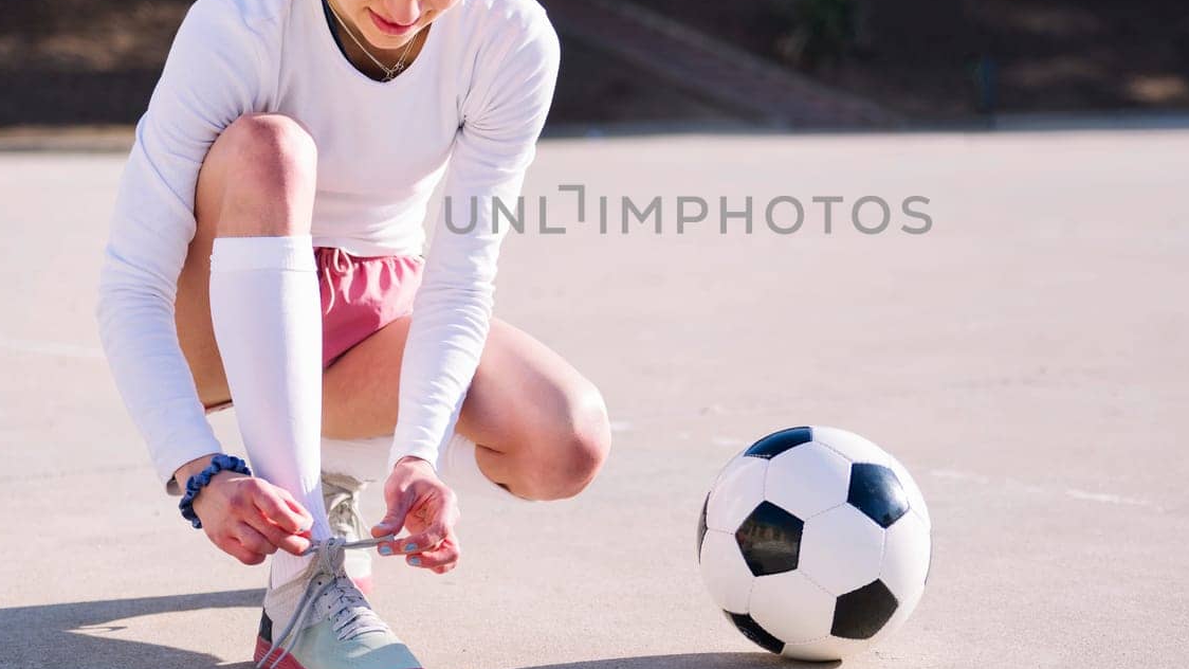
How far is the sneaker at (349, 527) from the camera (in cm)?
402.3
